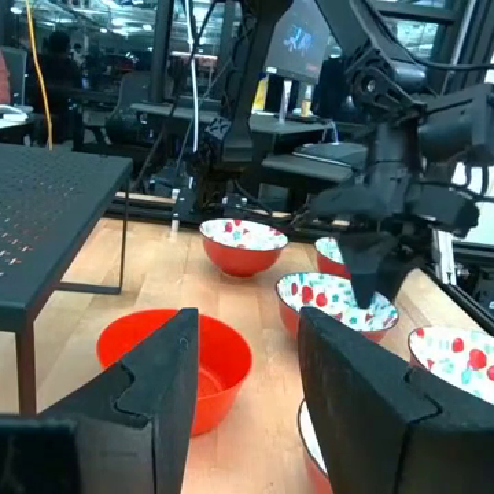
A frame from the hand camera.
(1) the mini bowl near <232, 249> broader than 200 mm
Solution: no
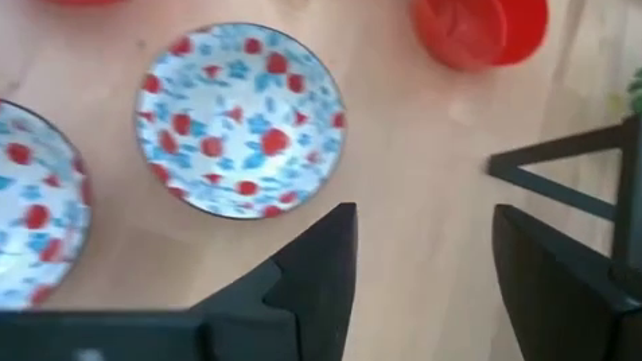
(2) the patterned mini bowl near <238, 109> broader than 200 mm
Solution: no
